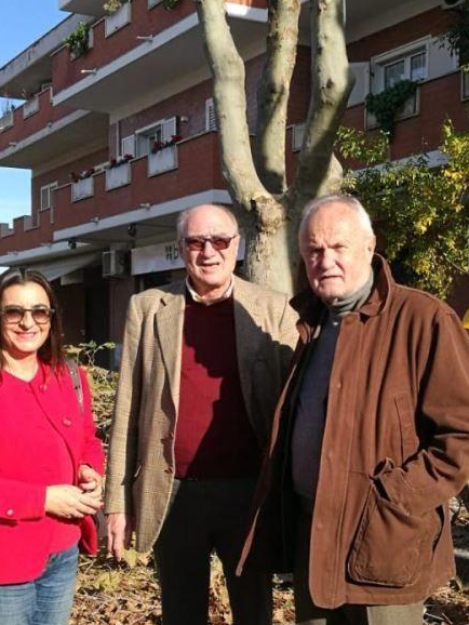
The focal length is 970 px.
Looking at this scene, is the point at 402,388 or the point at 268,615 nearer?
the point at 402,388

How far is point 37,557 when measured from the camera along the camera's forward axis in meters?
2.99

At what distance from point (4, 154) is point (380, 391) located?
32859 millimetres

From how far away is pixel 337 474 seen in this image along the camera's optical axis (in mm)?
2834

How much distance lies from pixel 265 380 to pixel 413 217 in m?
7.39

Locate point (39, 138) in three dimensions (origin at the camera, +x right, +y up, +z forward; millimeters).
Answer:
(-6178, 5457, 31467)

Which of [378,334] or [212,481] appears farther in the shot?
[212,481]

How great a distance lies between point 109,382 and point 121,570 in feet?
11.9

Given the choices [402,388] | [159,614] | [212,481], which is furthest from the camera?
[159,614]

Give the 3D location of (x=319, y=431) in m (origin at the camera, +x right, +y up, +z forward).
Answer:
(0.26, -0.37, 2.98)

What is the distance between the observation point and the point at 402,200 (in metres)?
10.8

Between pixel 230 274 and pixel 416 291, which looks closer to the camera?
pixel 416 291

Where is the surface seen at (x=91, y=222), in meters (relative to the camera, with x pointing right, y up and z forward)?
(-3.78, 2.36, 26.02)

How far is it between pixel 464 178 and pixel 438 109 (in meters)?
4.91

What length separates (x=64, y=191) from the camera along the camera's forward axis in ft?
92.1

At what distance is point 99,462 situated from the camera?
3355 millimetres

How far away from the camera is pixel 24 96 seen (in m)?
37.2

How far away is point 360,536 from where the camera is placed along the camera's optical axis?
9.14 ft

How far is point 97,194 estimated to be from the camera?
2573 centimetres

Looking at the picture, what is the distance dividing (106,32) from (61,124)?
5.46m

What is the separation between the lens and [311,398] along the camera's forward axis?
3039 mm

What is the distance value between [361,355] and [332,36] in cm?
507

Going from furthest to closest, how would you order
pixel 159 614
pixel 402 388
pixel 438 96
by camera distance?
pixel 438 96, pixel 159 614, pixel 402 388
